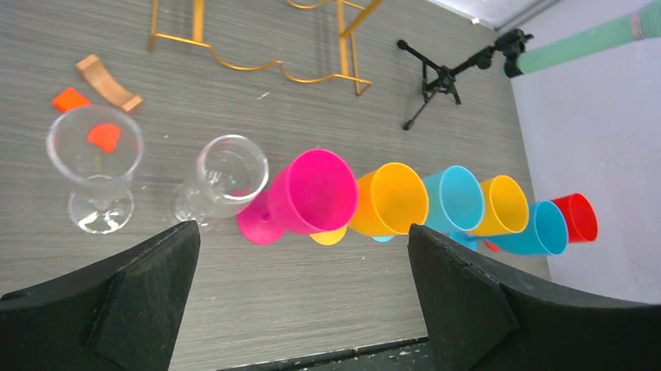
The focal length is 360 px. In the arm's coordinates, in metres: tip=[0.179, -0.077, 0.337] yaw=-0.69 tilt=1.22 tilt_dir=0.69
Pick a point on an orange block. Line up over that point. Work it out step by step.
Orange block: pixel (63, 102)
Going straight down, the gripper lands at: (174, 275)
Error right in the image ≈ -0.144 m
Error up in the image ≈ 0.185 m
Image right, in the arm's axes = (cos(yaw), sin(yaw)) = (cos(-0.69), sin(-0.69)) = (0.771, -0.637)
Image up, in the arm's axes = (-sin(yaw), cos(yaw)) = (0.637, 0.771)
Move = error right * image right + error up * image up = -0.144 * (0.771, -0.637) + 0.185 * (0.637, 0.771) = (0.007, 0.234) m
New position = tip + move = (0.179, -0.077) + (0.007, 0.234) = (0.186, 0.157) m
Length of the move = sqrt(0.007^2 + 0.234^2) = 0.234 m
Already lined up (within 0.02 m)? 0.234 >= 0.02, so no
